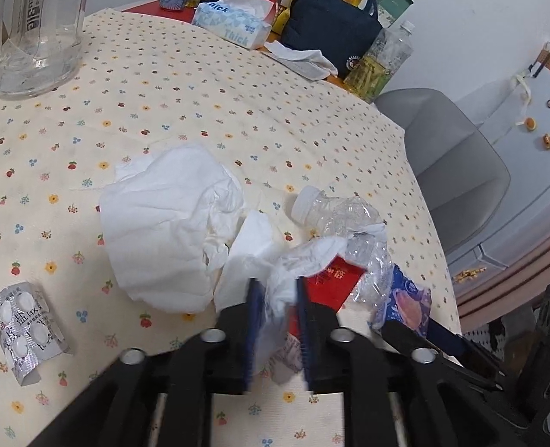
Checking: how far is point <171, 252> from my camera right now? Reply in plain English.
The distance between the camera and point <171, 252> comes out to 5.6 inches.
Report the depth value at point <64, 105>. Reply in plain English.
In camera coordinates, point <64, 105> has a depth of 6.7 inches.
Which is nearest the camera out of point <309, 314> and point <87, 283>? Reply in plain English.
Between point <87, 283> and point <309, 314>, the nearer to the camera turns out to be point <309, 314>.
Which is at less depth: point <98, 263> or point <483, 125>? Reply in plain English.
Comparing how far point <98, 263> and point <483, 125> are from the camera, the nearer is point <98, 263>.
What depth would a depth sensor at the camera report for point <393, 245>? Reply in plain English.
The distance from the camera to point <393, 245> is 10.8 inches.
